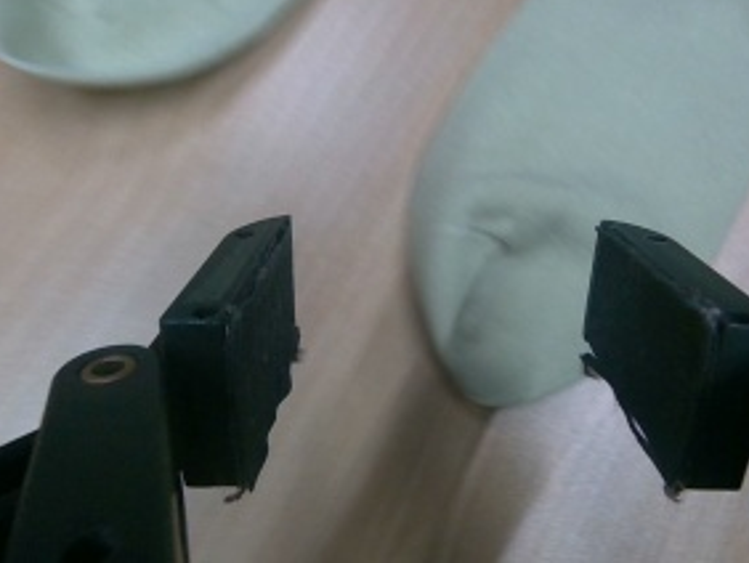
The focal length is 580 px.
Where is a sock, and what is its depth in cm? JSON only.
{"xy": [614, 118], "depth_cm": 15.0}
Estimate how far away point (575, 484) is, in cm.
12.6
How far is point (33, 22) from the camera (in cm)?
15.9
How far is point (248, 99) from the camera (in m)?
0.15
